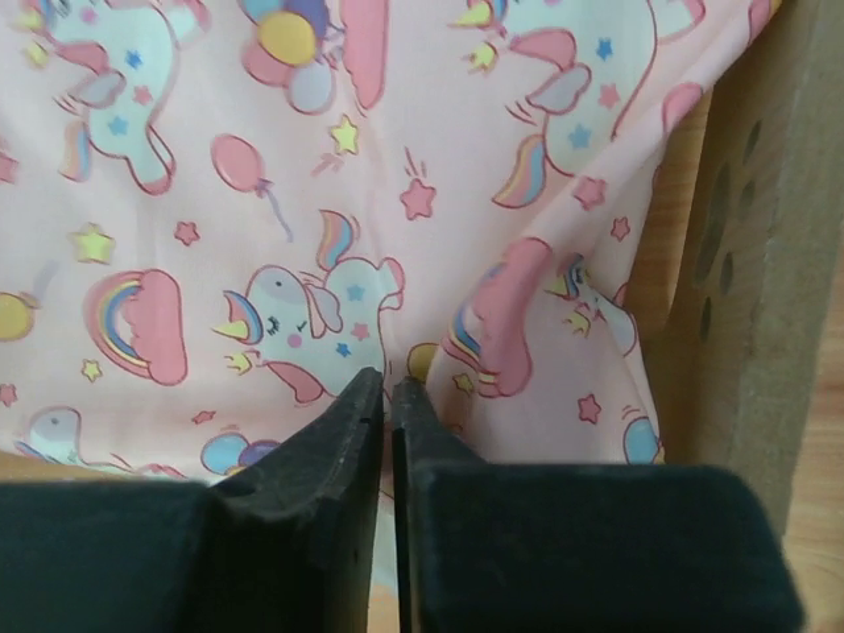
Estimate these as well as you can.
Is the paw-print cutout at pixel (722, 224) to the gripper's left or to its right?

Right.

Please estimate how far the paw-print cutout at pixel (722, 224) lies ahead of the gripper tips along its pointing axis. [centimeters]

Approx. 2.0 cm.

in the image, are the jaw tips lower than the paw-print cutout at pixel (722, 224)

Yes.

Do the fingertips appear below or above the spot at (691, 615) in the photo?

Above.

